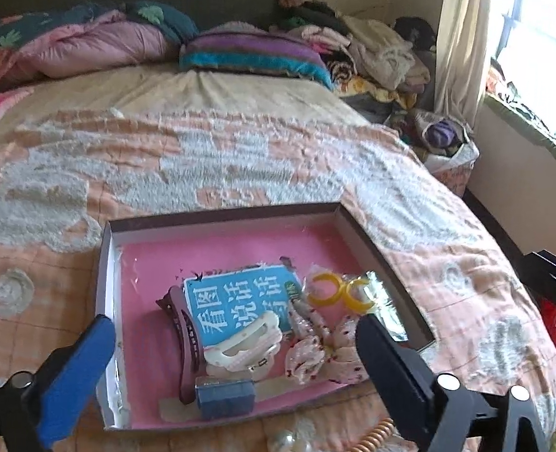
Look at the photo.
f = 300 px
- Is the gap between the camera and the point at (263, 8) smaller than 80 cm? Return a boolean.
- False
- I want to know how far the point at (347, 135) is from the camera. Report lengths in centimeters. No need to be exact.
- It's about 71 cm away.
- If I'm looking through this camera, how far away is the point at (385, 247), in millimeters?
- Estimated at 406 mm.
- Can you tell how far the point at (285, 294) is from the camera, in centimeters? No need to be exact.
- The camera is 31 cm from the point at (285, 294).
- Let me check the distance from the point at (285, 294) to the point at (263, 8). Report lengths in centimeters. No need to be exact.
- Roughly 194 cm in a straight line.
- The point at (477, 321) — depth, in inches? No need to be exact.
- I'd estimate 13 in.
